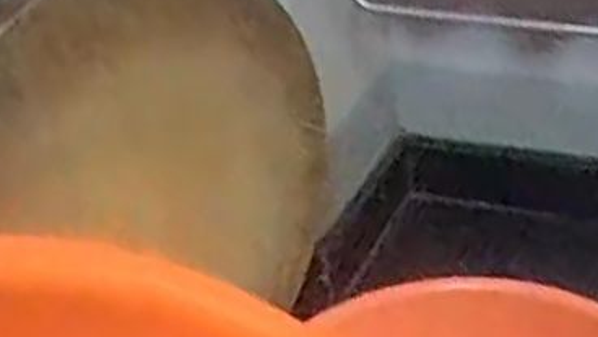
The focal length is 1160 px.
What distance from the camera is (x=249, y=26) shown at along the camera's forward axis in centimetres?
83.2

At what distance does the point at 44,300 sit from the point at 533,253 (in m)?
0.776

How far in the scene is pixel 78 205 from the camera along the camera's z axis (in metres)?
0.746

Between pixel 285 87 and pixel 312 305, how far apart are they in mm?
224

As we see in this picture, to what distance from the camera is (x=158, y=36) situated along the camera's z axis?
0.766m

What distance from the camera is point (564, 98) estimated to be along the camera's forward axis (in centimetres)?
107.8

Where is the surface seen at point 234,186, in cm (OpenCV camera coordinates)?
(-4.7, 1.3, 87.2)

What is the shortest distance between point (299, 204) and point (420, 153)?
0.183 metres

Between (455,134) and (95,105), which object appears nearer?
(95,105)

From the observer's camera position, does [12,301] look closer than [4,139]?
Yes

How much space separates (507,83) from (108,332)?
28.14 inches

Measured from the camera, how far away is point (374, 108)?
41.37 inches

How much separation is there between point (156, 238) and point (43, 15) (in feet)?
0.642

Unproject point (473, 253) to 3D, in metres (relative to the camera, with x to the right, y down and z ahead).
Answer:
(0.172, 0.084, 1.133)

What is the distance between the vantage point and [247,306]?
437mm

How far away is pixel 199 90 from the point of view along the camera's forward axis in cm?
81.6

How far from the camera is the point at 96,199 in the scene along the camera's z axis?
2.488 feet

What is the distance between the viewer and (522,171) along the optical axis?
108.0 centimetres

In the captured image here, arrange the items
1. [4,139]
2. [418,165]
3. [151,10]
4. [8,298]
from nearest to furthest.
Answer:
[8,298] < [4,139] < [151,10] < [418,165]

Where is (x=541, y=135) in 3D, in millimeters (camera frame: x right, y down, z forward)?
(240, -32, 1127)

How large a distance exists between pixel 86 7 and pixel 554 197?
0.543 metres

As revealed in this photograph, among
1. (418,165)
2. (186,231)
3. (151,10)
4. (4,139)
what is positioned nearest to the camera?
(4,139)
